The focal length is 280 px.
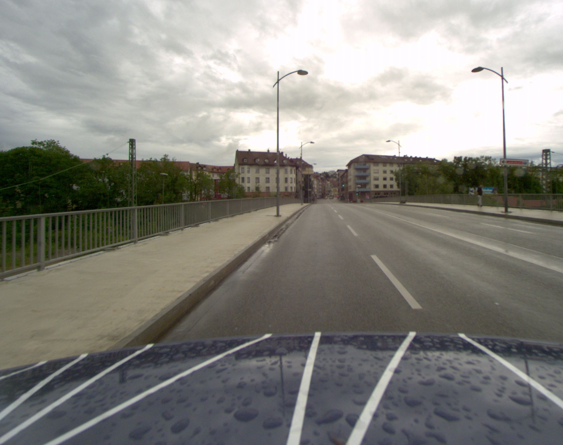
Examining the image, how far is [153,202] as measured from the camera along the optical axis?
215ft

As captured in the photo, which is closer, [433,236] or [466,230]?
[433,236]

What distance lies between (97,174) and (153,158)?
471 inches

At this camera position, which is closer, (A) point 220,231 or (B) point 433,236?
(B) point 433,236

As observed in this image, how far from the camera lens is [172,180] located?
223 feet

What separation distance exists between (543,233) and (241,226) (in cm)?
1163

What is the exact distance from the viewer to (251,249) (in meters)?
7.91

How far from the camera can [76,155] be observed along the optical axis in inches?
2583

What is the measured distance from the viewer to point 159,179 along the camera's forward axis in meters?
65.5

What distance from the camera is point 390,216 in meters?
16.0

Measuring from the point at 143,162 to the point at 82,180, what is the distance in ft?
40.9

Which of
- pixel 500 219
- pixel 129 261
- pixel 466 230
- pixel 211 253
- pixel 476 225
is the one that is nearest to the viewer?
pixel 129 261

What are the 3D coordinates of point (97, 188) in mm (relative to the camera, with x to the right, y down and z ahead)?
(-36009, -7110, 60855)

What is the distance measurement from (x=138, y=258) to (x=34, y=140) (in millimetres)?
83115

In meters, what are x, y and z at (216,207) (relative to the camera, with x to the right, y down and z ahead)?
(-2.95, -0.72, 13.62)

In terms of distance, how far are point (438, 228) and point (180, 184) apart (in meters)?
64.2

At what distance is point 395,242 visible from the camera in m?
8.30

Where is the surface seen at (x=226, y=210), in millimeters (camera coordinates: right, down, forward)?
(-2727, -678, 14922)

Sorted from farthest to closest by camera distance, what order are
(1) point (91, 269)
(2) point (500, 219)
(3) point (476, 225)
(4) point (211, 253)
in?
(2) point (500, 219)
(3) point (476, 225)
(4) point (211, 253)
(1) point (91, 269)

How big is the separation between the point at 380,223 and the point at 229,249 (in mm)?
7996

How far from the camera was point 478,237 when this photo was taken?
8524mm

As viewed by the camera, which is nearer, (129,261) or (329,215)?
(129,261)

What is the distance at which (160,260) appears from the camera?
22.5 feet
